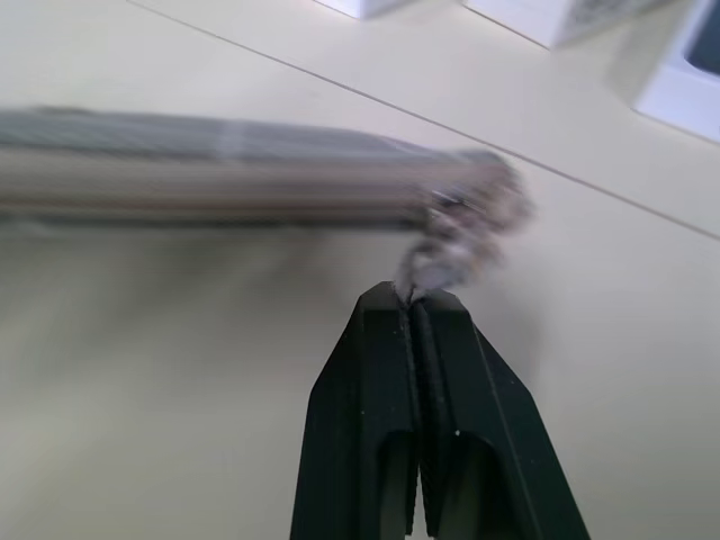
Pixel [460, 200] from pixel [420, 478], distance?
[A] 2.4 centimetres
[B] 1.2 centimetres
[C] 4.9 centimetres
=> C
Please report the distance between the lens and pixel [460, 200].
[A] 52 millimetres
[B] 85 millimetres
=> B
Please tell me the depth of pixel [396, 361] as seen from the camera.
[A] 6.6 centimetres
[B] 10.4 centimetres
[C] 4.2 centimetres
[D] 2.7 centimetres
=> A
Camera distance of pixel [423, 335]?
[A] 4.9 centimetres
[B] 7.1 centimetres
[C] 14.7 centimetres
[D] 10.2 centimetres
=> B
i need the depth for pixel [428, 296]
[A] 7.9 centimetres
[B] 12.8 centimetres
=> A
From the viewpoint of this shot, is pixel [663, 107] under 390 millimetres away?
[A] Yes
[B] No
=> A
